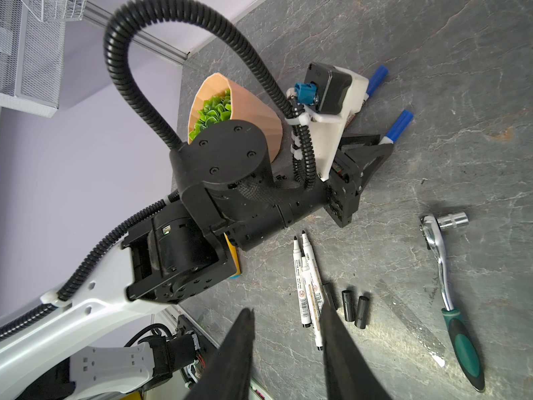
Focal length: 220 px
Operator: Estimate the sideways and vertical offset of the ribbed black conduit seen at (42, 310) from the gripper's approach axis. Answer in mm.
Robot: Left: 198 millimeters, then down: 75 millimeters.
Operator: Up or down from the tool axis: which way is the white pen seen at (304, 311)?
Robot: Down.
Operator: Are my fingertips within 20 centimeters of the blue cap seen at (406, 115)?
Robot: No.
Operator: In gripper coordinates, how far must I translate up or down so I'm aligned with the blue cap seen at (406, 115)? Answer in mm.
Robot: Up: 45 millimeters.
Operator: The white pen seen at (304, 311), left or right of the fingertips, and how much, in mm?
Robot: Right: 29 millimeters.
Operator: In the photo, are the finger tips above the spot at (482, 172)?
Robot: No.
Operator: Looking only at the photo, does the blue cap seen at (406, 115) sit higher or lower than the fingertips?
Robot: Higher.
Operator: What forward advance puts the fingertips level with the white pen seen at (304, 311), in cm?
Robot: About 16.3 centimeters.
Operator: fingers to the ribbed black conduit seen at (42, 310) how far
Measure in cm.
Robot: About 22.0 centimeters.
